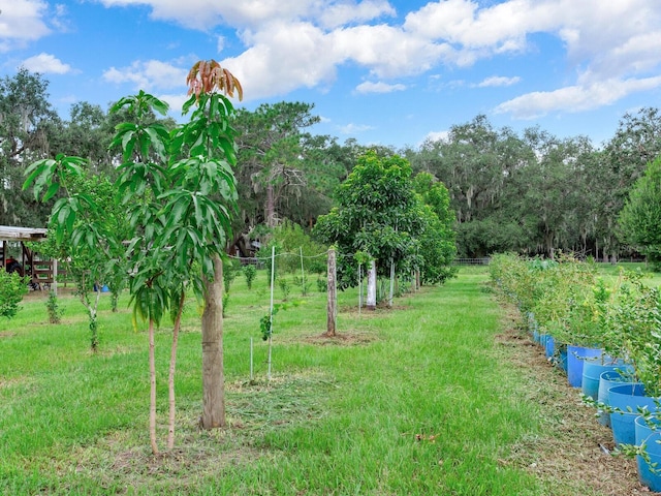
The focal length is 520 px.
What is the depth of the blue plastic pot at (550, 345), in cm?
668.2
